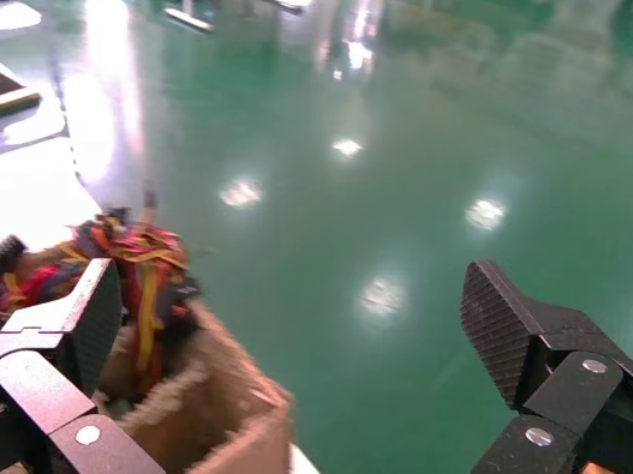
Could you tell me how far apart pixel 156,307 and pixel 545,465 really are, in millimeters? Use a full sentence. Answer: Pixel 156,307 and pixel 545,465 are 369 mm apart.
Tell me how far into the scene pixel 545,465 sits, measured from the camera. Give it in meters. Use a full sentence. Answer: The z-distance from the camera to pixel 545,465 is 0.078 m.
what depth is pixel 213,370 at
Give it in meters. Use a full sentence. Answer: The distance between the lens and pixel 213,370 is 0.400 m.
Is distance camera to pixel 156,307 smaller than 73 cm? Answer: Yes
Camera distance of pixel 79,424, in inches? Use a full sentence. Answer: Along the camera's viewing axis, pixel 79,424 is 3.2 in out.
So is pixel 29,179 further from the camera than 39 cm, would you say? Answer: Yes
